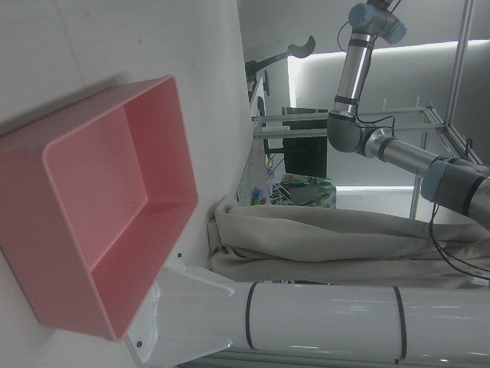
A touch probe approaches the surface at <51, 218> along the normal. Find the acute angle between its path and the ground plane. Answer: Approximately 3 degrees
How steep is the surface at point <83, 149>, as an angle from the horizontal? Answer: Approximately 0 degrees
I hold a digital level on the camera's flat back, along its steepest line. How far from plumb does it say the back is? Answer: Approximately 12 degrees
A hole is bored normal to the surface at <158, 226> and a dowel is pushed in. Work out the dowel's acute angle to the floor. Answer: Approximately 1 degree
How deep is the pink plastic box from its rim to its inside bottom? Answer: Approximately 99 millimetres
